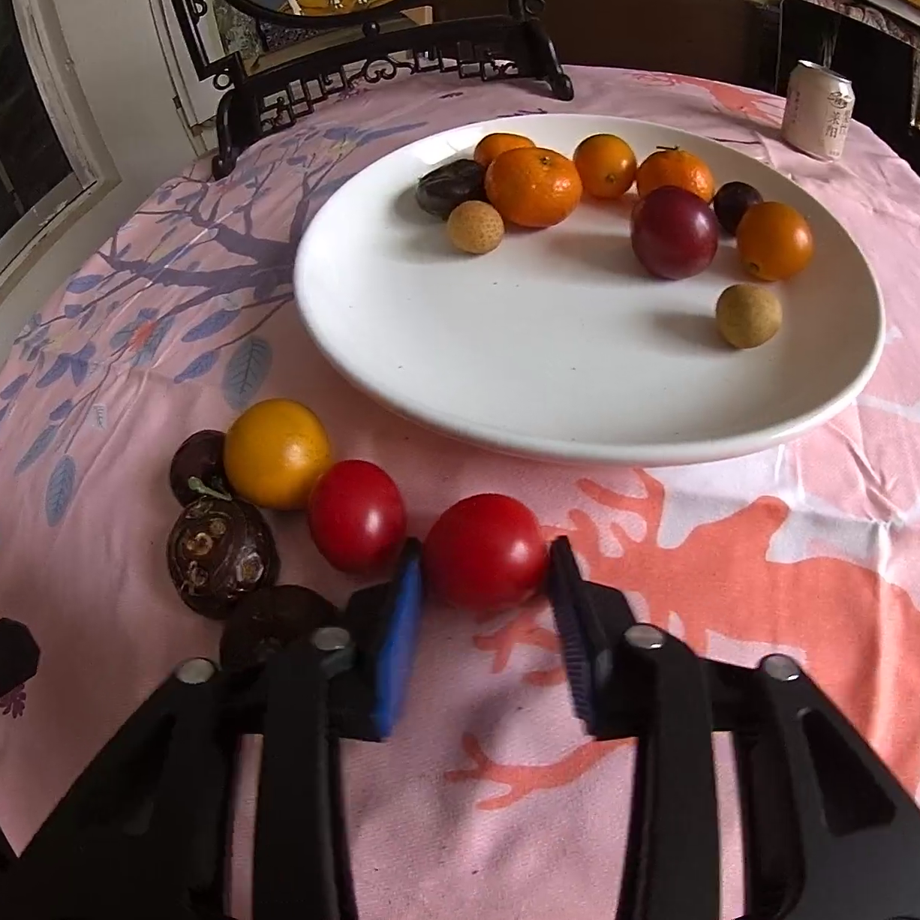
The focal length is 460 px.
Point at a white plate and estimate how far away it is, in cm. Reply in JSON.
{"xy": [531, 365], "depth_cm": 16.1}
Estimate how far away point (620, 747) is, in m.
0.095
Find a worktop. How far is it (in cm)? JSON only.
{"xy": [831, 620], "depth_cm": 10.1}
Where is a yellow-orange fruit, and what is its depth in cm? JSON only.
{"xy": [277, 455], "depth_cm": 12.6}
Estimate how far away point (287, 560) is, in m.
0.133
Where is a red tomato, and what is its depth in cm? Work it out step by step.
Location: (356, 515)
Edges: (346, 460), (367, 574)
Size in the image = √((367 − 346)² + (574 − 460)²) = 116 px
Real size ≈ 3.2 cm
Depth = focal length × real size / size in the image = 460 × 3.2 / 116 = 12.7 cm
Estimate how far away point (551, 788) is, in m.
0.091
